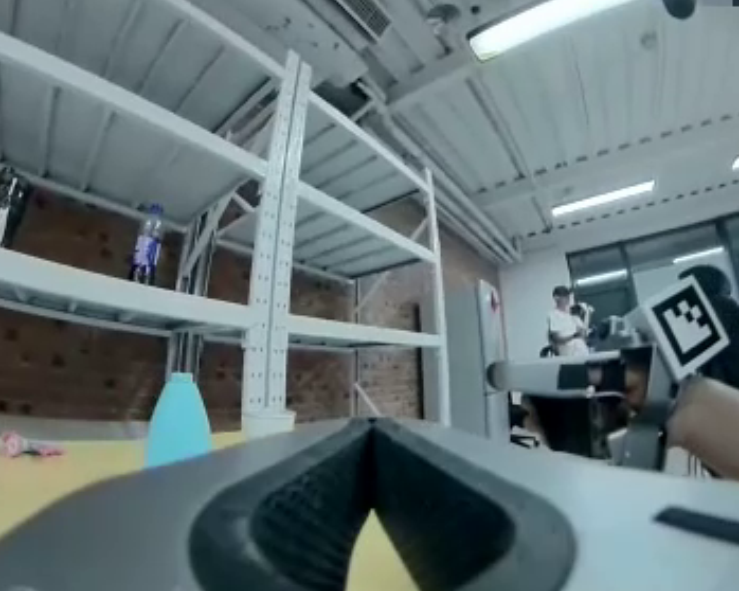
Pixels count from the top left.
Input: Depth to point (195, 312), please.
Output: 637 millimeters.
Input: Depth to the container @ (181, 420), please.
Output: 313 millimeters.
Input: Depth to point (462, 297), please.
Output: 2395 millimeters.
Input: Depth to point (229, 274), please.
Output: 1414 millimeters.
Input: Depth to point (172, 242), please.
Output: 1190 millimeters.
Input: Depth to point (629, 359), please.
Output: 201 millimeters.
